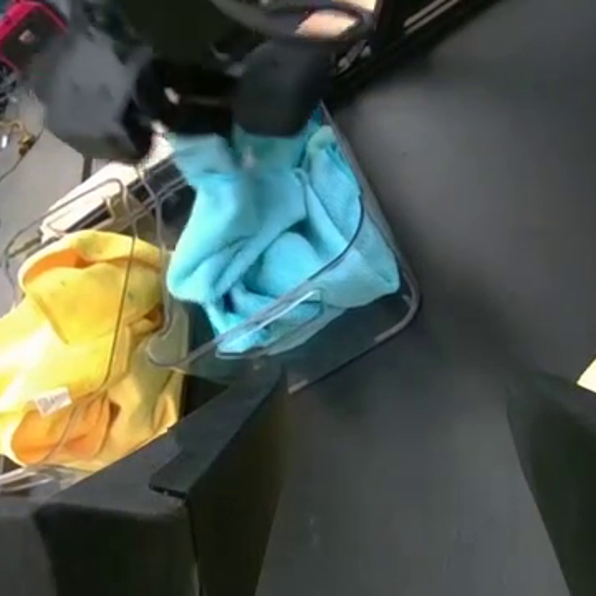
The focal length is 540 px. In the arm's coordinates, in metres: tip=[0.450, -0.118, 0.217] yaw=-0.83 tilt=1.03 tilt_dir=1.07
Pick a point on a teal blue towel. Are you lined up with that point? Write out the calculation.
Teal blue towel: at (259, 216)
Going straight down, the gripper lands at: (579, 554)
Offset right in the picture ~ -0.135 m
Offset up in the picture ~ 0.194 m
Picture right, in the arm's axes = (cos(yaw), sin(yaw)) = (cos(-0.83), sin(-0.83)) = (0.675, -0.738)
Picture up, in the arm's axes = (-sin(yaw), cos(yaw)) = (0.738, 0.675)
Move = offset right * picture right + offset up * picture up = -0.135 * (0.675, -0.738) + 0.194 * (0.738, 0.675) = (0.052, 0.231) m
New position = tip + move = (0.450, -0.118) + (0.052, 0.231) = (0.502, 0.113) m
Length of the move = sqrt(0.052**2 + 0.231**2) = 0.237 m
Lined up (within 0.02 m)? 0.237 >= 0.02, so no
